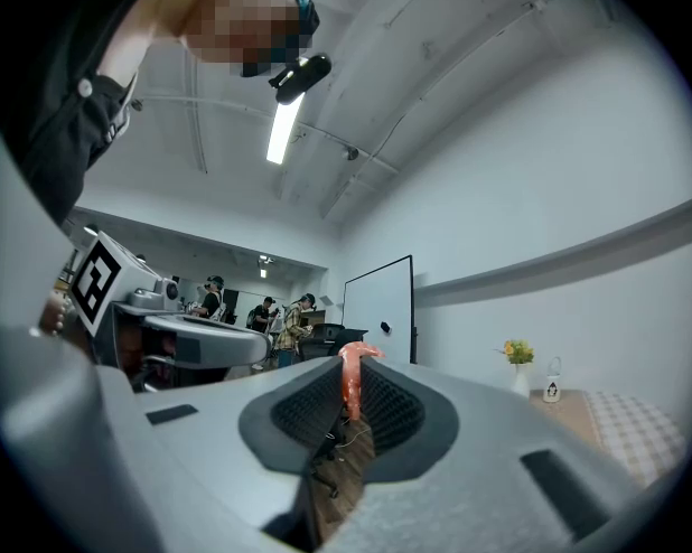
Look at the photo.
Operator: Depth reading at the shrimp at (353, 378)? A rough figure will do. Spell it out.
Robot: Ten centimetres
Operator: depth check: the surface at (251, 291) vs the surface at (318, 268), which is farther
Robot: The surface at (251, 291)
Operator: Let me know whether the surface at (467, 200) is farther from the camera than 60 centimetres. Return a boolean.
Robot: True
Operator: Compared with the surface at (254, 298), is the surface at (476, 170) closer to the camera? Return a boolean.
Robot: True
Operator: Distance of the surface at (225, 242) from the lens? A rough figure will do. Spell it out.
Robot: Two hundred forty-one centimetres
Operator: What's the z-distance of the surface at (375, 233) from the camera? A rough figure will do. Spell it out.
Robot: Two hundred eighteen centimetres
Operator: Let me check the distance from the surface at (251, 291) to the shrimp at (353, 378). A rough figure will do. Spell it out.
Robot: Six hundred fifty-three centimetres
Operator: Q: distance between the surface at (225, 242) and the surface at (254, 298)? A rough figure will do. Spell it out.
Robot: Three hundred fifty-five centimetres
